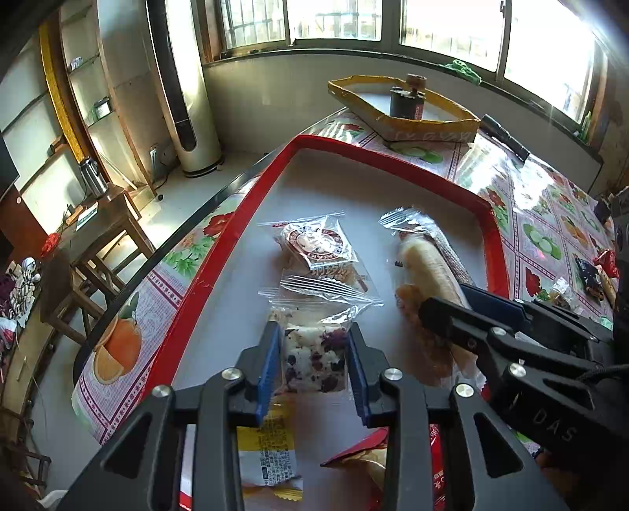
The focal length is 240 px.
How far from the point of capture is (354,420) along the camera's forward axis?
11.6 centimetres

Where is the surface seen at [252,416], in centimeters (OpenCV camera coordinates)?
(-1.8, 4.7, 6.3)

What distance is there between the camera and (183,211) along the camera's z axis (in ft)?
4.85

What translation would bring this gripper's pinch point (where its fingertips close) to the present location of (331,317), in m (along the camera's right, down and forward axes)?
(0.011, -0.006, 0.002)

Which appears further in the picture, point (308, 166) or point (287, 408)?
point (308, 166)

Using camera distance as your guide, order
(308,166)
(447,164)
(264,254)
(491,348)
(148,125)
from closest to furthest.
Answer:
1. (491,348)
2. (264,254)
3. (308,166)
4. (447,164)
5. (148,125)

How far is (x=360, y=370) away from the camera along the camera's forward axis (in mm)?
82

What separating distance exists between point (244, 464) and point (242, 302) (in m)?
0.10

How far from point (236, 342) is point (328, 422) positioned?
0.239 feet

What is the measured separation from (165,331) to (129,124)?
1932 mm

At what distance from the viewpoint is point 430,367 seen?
0.13m

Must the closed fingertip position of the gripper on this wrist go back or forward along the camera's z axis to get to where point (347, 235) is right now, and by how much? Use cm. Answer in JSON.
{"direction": "forward", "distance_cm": 5.0}

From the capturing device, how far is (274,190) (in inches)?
7.50

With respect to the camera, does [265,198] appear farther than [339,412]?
Yes

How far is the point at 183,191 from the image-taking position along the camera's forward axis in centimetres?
161.7

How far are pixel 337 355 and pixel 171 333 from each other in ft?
0.31

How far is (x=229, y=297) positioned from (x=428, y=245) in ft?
0.44

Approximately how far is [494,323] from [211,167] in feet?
6.66

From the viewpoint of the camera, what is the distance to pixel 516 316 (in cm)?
10.3

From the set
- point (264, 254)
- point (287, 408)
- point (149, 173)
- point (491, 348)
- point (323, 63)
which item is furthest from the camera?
point (149, 173)

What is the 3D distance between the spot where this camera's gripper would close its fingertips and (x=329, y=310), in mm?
15

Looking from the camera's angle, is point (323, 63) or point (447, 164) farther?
point (323, 63)

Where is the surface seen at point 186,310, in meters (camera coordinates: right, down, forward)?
(-0.075, 0.027, 0.130)

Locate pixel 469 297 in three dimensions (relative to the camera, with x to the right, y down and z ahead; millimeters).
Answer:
(98, 20, 127)

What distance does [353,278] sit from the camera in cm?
14.6

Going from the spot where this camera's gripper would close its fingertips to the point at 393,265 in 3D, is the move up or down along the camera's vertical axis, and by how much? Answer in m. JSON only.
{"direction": "up", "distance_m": 0.035}

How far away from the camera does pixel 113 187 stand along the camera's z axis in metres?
1.16
